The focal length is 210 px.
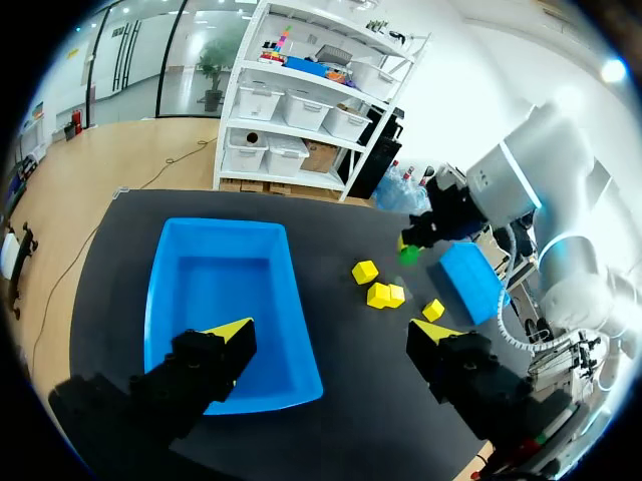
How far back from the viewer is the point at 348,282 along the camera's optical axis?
1.213ft

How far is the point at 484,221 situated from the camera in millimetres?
246

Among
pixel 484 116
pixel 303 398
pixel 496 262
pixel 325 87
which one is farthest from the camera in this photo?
pixel 484 116

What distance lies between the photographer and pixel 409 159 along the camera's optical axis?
2353 mm

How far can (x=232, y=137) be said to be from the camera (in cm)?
118.5

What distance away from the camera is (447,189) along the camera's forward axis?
0.284 m

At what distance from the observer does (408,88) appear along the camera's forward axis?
1650mm

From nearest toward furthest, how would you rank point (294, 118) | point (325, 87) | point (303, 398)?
point (303, 398) < point (294, 118) < point (325, 87)

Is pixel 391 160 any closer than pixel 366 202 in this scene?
Yes

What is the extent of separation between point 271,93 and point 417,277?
129.3 cm

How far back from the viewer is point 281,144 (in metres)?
1.371

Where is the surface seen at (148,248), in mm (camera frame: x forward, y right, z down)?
(241, -287, 5)

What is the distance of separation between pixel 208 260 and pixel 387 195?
193.4cm

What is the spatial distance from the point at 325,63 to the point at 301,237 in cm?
145.5

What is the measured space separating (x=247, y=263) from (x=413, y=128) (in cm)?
246.7

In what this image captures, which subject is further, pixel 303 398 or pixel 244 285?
pixel 244 285

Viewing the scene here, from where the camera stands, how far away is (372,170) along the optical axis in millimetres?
1830

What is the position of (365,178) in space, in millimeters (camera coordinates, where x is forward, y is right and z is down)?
(1890, 324, -619)

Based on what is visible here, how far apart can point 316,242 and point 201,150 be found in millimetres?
1875

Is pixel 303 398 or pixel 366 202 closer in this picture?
pixel 303 398

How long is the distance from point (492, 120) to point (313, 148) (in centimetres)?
280.0

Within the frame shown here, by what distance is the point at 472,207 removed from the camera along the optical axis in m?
0.243

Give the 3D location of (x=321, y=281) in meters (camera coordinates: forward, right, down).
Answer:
(0.348, -0.016, 0.060)
